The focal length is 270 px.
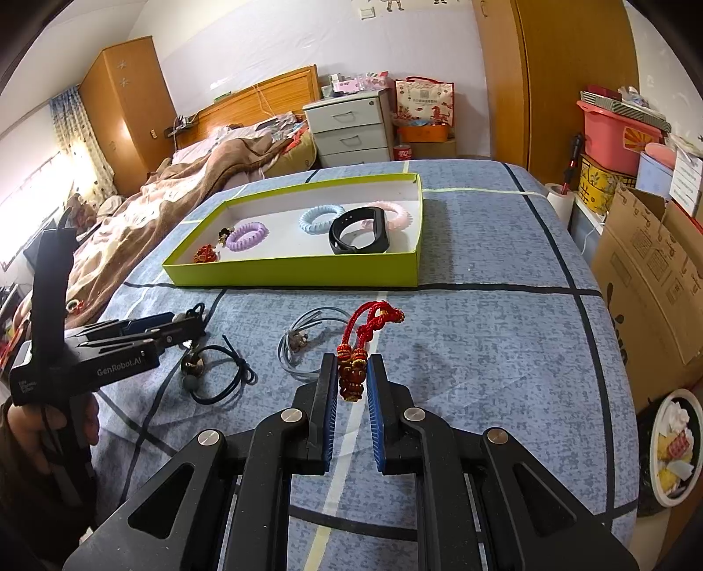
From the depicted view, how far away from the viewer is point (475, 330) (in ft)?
0.529

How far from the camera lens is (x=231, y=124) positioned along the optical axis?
1.621m

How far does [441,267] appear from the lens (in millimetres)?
207

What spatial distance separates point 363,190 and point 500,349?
0.236 meters

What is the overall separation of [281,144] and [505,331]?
4.527 ft

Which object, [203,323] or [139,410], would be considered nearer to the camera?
[139,410]

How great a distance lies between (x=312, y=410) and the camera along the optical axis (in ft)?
0.256

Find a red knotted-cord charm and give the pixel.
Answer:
(351, 377)

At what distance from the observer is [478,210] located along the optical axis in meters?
0.256

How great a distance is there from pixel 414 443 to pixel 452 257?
177mm

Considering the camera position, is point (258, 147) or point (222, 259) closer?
point (222, 259)

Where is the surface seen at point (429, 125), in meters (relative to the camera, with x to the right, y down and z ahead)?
(0.459, -0.973, 1.282)

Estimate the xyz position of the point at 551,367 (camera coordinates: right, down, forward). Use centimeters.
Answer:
(12.2, 4.4, 12.6)

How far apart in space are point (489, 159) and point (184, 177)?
1922 millimetres

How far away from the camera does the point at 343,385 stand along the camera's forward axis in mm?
115

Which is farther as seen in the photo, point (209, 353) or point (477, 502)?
point (209, 353)

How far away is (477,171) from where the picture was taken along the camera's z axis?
1.063ft

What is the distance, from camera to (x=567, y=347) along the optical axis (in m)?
0.131

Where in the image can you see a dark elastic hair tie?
[219, 374]
